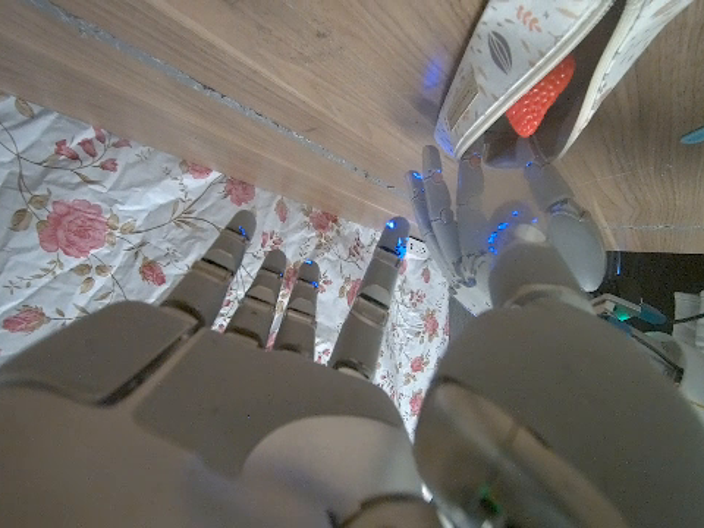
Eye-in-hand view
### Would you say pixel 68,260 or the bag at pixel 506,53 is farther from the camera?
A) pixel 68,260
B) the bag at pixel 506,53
A) pixel 68,260

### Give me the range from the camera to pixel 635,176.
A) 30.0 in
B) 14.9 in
B) 14.9 in

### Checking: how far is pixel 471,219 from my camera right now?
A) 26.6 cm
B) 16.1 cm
A) 26.6 cm

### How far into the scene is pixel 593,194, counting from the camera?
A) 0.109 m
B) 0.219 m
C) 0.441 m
C) 0.441 m

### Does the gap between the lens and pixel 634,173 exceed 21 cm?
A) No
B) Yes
B) Yes

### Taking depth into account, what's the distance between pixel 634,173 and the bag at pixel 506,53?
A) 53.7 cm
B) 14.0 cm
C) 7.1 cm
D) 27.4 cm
D) 27.4 cm

